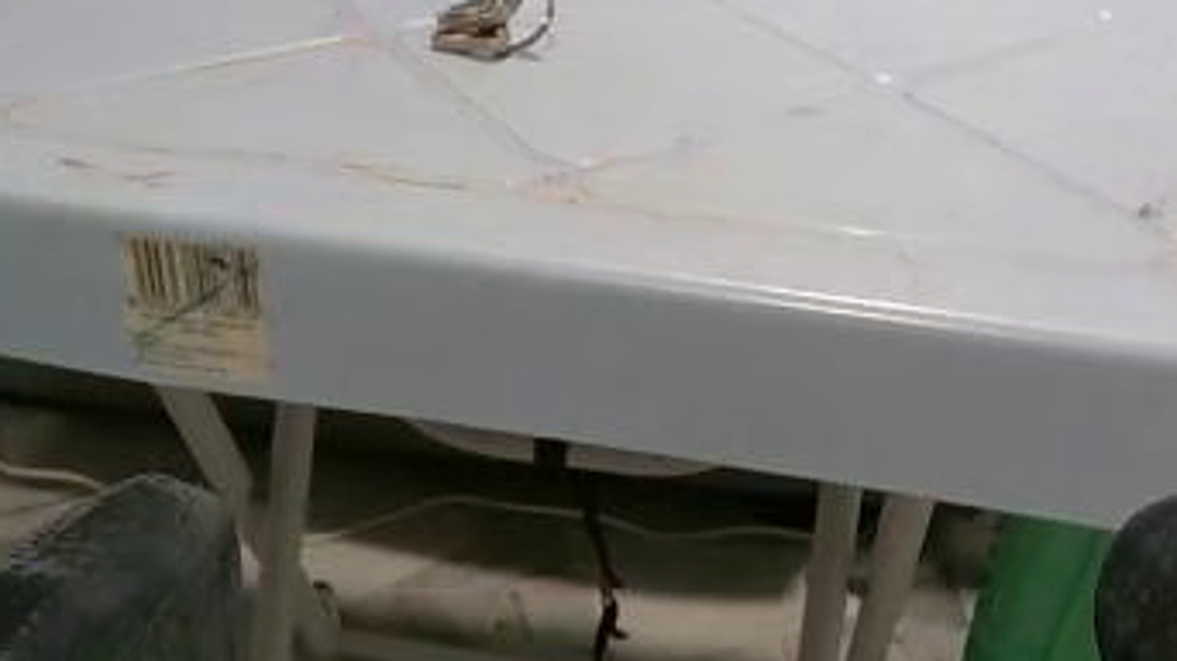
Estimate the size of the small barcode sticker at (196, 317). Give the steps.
Physical size ≈ 2.8 cm
Endpoints: (196, 246), (196, 376)
Apparent size = 376 − 246 = 130 px
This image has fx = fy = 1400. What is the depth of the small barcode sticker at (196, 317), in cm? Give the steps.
Depth = focal length × physical size / apparent size = 1400 × 2.8 / 130 = 30.2 cm
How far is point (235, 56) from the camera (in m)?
0.389
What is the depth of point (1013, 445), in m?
0.266
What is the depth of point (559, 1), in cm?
44.1
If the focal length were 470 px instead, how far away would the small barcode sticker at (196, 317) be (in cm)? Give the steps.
Depth = focal length × physical size / apparent size = 470 × 2.8 / 130 = 10.1 cm
